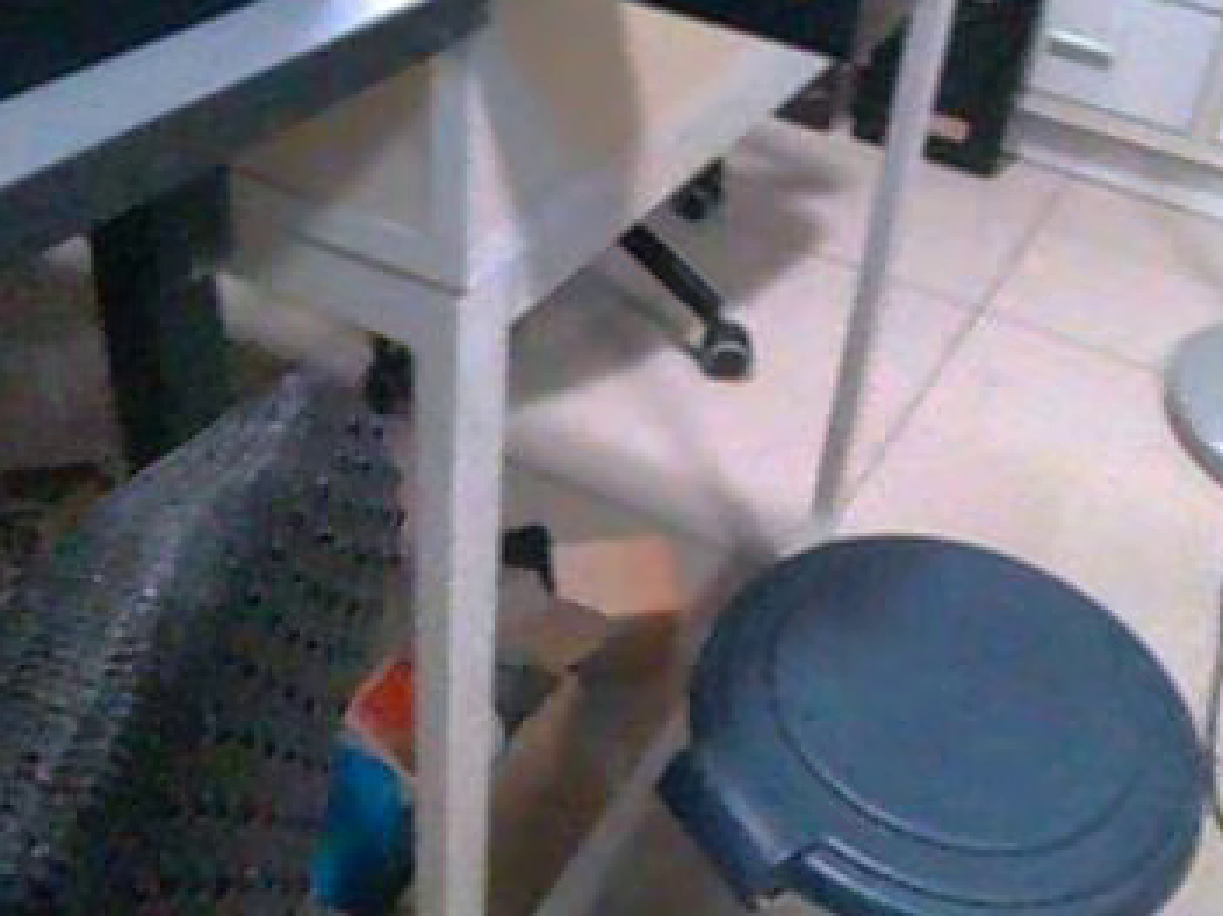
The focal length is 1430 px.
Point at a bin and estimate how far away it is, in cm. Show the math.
Pixel: (945, 764)
Endpoints: (705, 851), (1193, 851)
Apparent span = 1193 - 705 = 488 px
Actual span ~ 22.5 cm
Distance from the camera = focal length * actual span / apparent span = 1430 * 22.5 / 488 = 65.9 cm
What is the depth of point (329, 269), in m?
0.483
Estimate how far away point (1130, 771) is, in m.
0.680
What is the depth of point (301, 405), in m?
0.086
